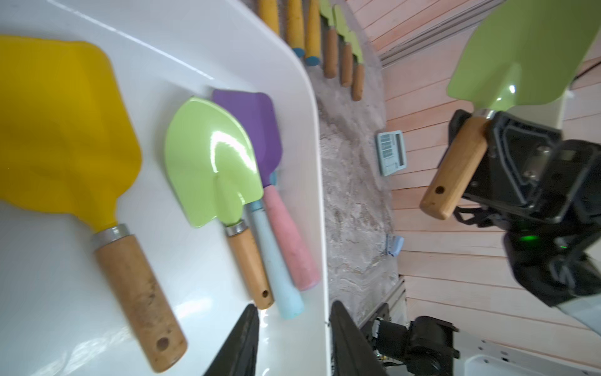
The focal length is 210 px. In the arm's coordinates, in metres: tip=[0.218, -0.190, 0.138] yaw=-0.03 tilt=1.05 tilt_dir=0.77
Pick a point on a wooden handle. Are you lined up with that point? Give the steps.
Wooden handle: at (122, 260)
Going straight down, the gripper lands at: (181, 280)
Offset right in the picture: about -0.046 m
Offset up in the picture: about 0.019 m
Picture right, in the arm's axes = (cos(yaw), sin(yaw)) = (cos(-0.03), sin(-0.03)) = (1.000, -0.030)
Picture up, in the arm's axes = (-sin(yaw), cos(yaw)) = (0.030, 1.000)
Move = offset right * picture right + offset up * picture up = -0.046 * (1.000, -0.030) + 0.019 * (0.030, 1.000) = (-0.045, 0.020) m
New position = tip + move = (0.218, -0.190) + (-0.045, 0.020) = (0.173, -0.170) m
Length of the move = sqrt((-0.045)^2 + 0.020^2) = 0.049 m
Lined up (within 0.02 m)? 0.049 >= 0.02, so no
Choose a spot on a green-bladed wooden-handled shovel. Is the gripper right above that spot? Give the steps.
Green-bladed wooden-handled shovel: at (524, 51)
Going straight down, the gripper lands at: (181, 280)
Offset right in the picture: about 0.130 m
Offset up in the picture: about 0.156 m
Picture right, in the arm's axes = (cos(yaw), sin(yaw)) = (cos(-0.03), sin(-0.03)) = (1.000, -0.030)
Picture up, in the arm's axes = (-sin(yaw), cos(yaw)) = (0.030, 1.000)
Move = offset right * picture right + offset up * picture up = 0.130 * (1.000, -0.030) + 0.156 * (0.030, 1.000) = (0.135, 0.152) m
New position = tip + move = (0.218, -0.190) + (0.135, 0.152) = (0.353, -0.038) m
Length of the move = sqrt(0.135^2 + 0.152^2) = 0.203 m
Lined up (within 0.02 m)? 0.203 >= 0.02, so no
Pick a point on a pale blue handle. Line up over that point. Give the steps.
Pale blue handle: at (286, 295)
Going straight down, the gripper lands at: (181, 280)
Offset right in the picture: about 0.080 m
Offset up in the picture: about -0.020 m
Picture right, in the arm's axes = (cos(yaw), sin(yaw)) = (cos(-0.03), sin(-0.03)) = (1.000, -0.030)
Picture up, in the arm's axes = (-sin(yaw), cos(yaw)) = (0.030, 1.000)
Move = offset right * picture right + offset up * picture up = 0.080 * (1.000, -0.030) + (-0.020) * (0.030, 1.000) = (0.079, -0.022) m
New position = tip + move = (0.218, -0.190) + (0.079, -0.022) = (0.297, -0.212) m
Length of the move = sqrt(0.079^2 + (-0.022)^2) = 0.082 m
Lined up to begin with (within 0.02 m)? 0.082 >= 0.02, so no
